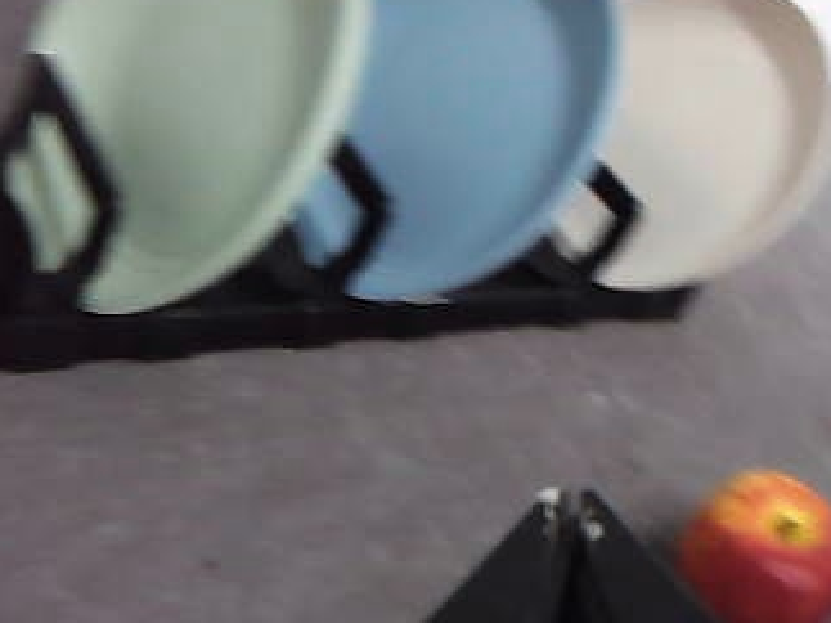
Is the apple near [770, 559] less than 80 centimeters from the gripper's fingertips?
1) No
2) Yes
2

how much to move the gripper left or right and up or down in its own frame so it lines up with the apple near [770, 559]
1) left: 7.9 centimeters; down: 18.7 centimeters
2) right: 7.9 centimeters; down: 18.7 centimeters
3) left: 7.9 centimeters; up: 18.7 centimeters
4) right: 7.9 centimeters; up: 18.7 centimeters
2

